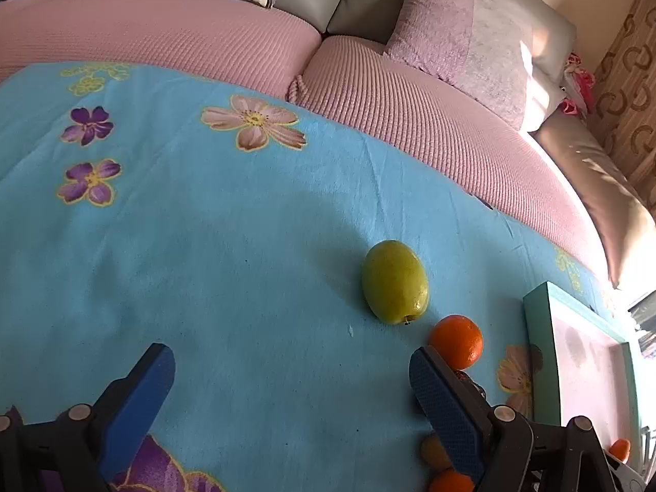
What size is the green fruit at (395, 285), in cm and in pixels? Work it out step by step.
Real span ~ 4.9 cm
Endpoints: (375, 245), (413, 320)
Span in pixels = sqrt((413 - 375)**2 + (320 - 245)**2) = 84 px
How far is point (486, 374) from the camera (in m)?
0.18
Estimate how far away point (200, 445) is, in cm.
11.3
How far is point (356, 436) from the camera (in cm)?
13.6
